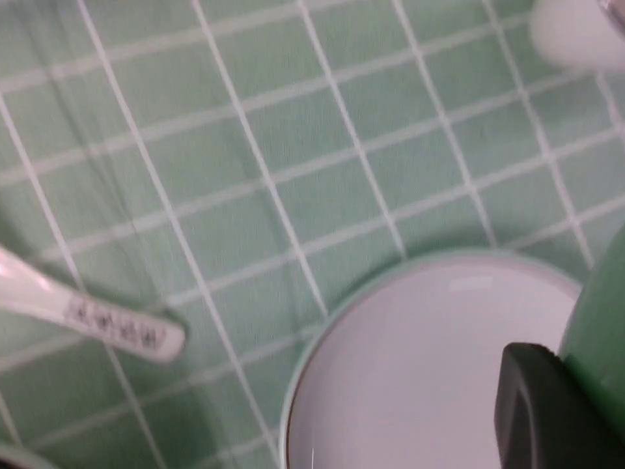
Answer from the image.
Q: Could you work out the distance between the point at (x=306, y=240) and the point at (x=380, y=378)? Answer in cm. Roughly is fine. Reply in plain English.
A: 7 cm
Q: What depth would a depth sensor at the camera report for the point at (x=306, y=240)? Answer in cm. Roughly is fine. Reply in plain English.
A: Maybe 26 cm.
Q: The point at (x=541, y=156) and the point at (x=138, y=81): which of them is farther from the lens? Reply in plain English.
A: The point at (x=541, y=156) is the more distant one.
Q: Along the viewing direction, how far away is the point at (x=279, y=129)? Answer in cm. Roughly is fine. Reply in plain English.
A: The camera is 25 cm from the point at (x=279, y=129).
